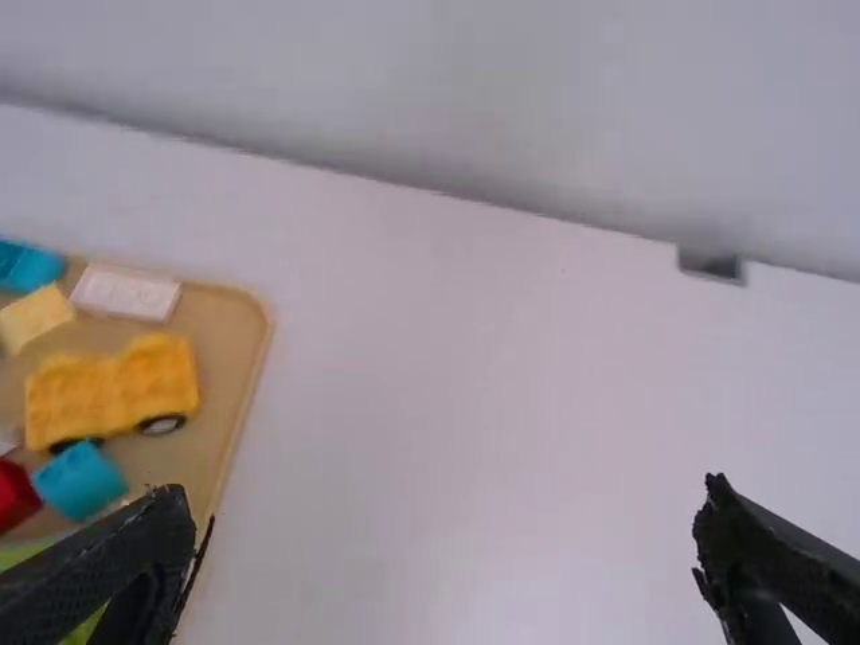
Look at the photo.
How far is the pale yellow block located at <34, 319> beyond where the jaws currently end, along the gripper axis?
Moving straight along its axis, the tool tip reaches the level of the pale yellow block located at <34, 319> after 232 mm.

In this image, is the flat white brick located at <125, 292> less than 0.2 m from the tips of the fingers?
nope

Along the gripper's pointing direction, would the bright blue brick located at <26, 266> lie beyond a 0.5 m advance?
nope

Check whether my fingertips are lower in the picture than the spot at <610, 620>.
Nope.

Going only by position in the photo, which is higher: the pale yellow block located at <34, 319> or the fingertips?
The pale yellow block located at <34, 319> is higher in the photo.

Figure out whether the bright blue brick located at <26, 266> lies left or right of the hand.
To reach the bright blue brick located at <26, 266>, the hand has to go left.

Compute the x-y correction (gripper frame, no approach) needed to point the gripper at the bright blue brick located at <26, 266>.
In gripper coordinates, pointing the fingers straight at the bright blue brick located at <26, 266> calls for a shift of 280 mm to the left and 44 mm down.

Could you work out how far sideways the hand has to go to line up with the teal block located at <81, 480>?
The left/right gap between the gripper fingers and the teal block located at <81, 480> measures 203 mm to the left.

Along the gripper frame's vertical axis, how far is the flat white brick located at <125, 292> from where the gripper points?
In the gripper's own frame, the vertical correction needed to align with the flat white brick located at <125, 292> is 65 mm down.

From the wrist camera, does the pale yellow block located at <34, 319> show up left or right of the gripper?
To line up with the pale yellow block located at <34, 319>, the gripper must shift left.

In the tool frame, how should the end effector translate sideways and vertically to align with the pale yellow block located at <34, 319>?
To line the gripper up with the pale yellow block located at <34, 319> in its own frame, it should move 263 mm to the left and 70 mm down.

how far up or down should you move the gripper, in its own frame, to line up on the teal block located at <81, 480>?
In gripper coordinates, the vertical correction needed to align with the teal block located at <81, 480> is 133 mm down.

